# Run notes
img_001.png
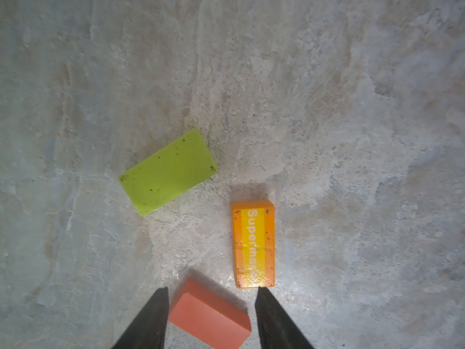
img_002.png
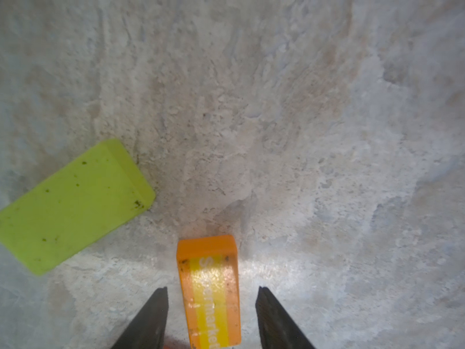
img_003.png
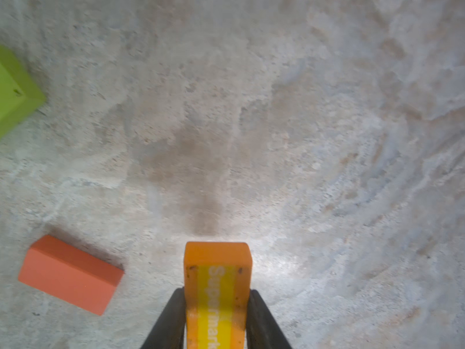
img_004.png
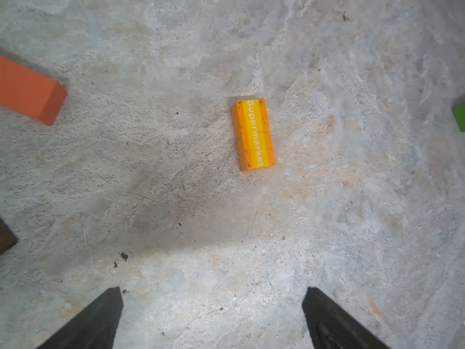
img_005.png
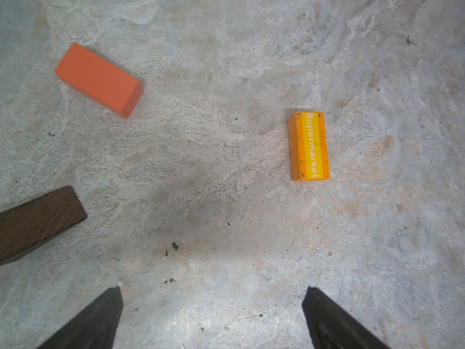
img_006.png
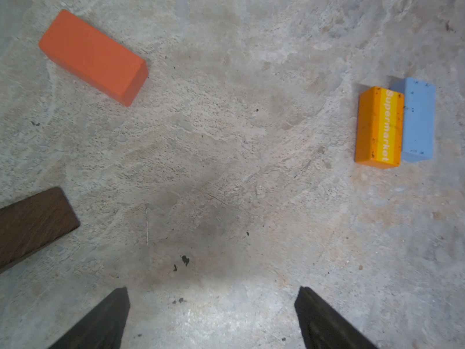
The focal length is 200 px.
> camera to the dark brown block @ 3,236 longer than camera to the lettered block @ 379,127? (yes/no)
no
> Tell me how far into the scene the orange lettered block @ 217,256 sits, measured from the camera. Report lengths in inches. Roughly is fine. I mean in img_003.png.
3
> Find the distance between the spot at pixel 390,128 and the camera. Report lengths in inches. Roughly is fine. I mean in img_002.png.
4
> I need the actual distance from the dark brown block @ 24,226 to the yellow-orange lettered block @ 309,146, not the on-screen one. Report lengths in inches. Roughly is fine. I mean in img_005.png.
9
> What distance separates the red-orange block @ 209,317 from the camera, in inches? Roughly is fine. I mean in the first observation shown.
6
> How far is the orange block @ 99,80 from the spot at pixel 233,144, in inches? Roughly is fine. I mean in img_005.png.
5
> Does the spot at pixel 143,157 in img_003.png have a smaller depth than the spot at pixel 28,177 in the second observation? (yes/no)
no
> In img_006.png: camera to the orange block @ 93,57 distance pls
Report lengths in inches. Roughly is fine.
5
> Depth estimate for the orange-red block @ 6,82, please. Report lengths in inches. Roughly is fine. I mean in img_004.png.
5
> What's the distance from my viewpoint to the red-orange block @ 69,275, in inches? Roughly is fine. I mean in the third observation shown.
5
